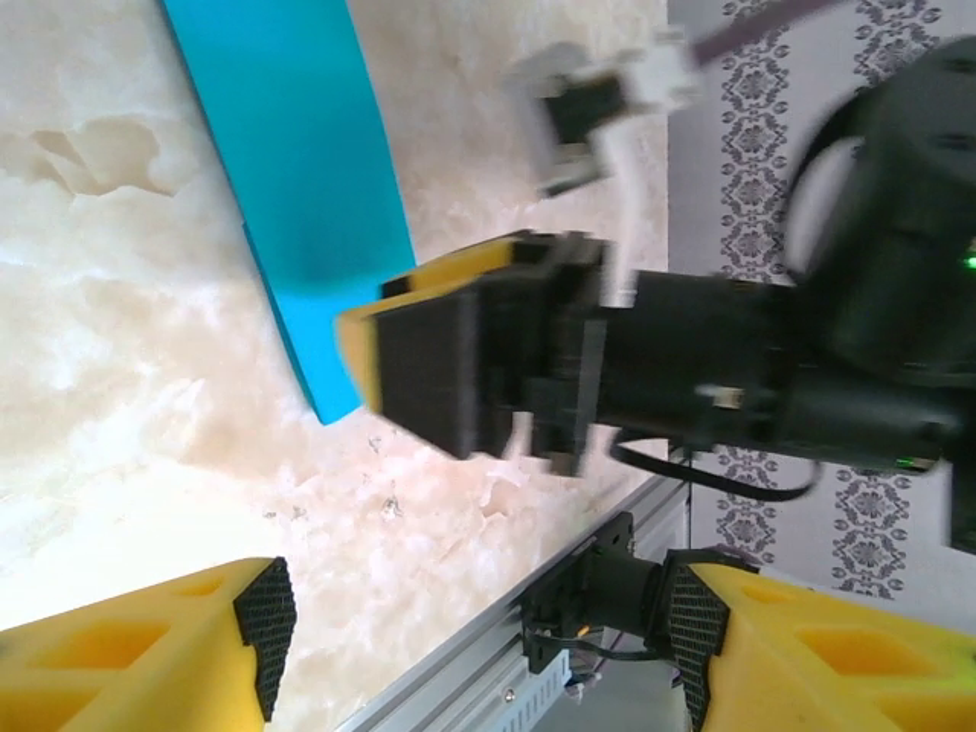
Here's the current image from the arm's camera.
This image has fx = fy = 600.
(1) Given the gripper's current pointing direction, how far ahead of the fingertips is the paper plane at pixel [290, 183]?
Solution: 20.5 cm.
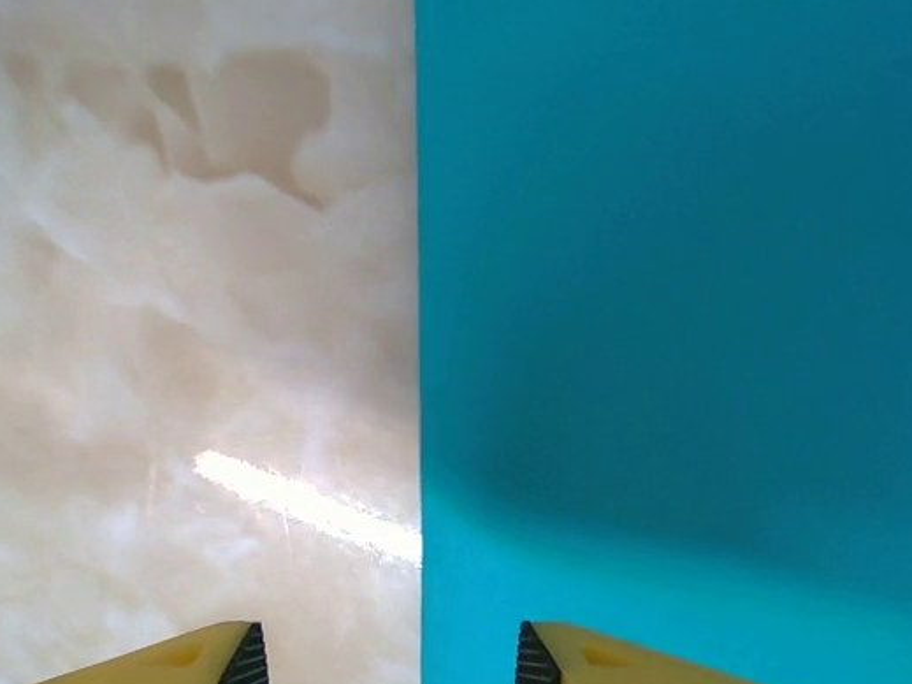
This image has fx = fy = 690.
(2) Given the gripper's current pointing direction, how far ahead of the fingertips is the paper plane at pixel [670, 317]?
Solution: 4.4 cm.
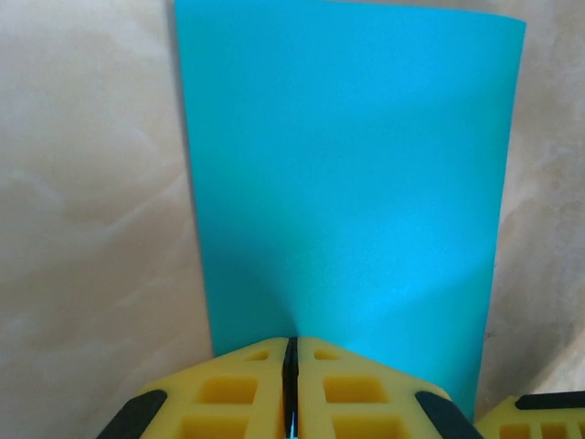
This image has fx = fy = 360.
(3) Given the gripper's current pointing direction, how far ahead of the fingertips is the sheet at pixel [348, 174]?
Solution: 1.8 cm.
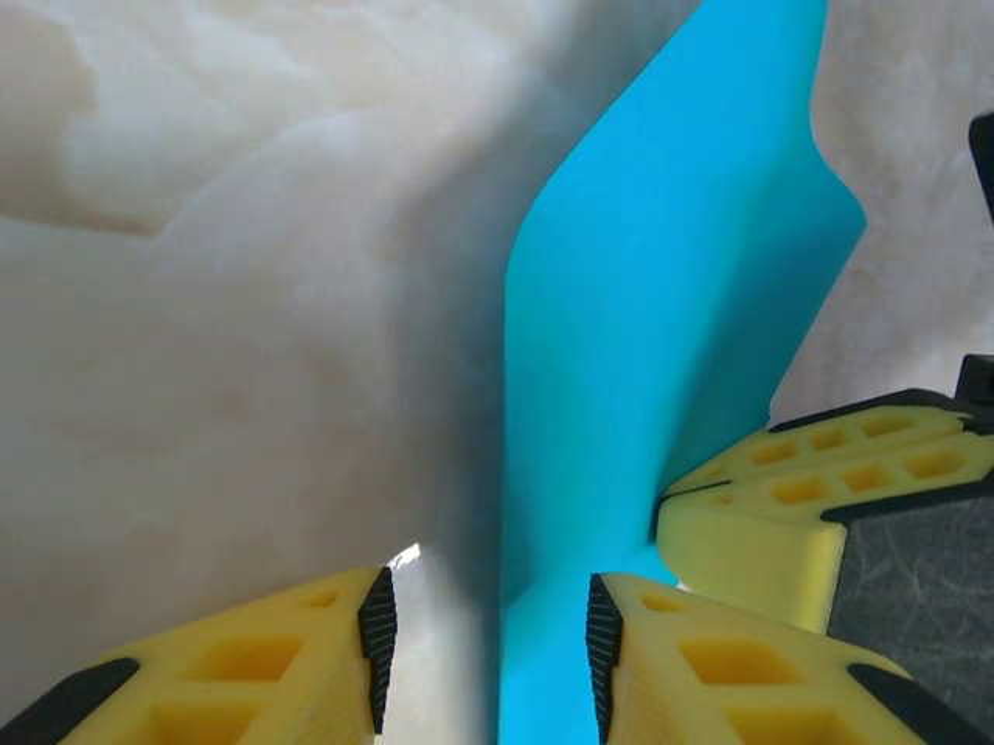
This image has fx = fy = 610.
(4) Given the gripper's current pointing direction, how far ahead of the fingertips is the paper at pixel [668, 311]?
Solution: 5.1 cm.
